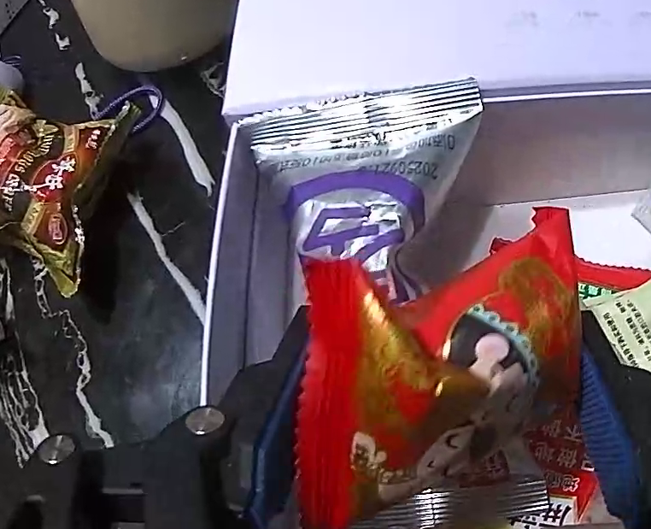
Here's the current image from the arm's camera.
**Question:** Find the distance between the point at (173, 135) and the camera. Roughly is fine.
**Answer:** About 23 centimeters from the camera.

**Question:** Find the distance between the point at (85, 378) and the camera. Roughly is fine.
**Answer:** About 18 centimeters from the camera.

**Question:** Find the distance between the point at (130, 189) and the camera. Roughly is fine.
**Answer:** About 22 centimeters from the camera.

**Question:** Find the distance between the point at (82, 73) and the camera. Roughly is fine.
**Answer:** About 27 centimeters from the camera.

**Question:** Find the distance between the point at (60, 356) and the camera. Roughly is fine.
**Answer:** About 19 centimeters from the camera.

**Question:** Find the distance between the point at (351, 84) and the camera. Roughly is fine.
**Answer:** About 14 centimeters from the camera.

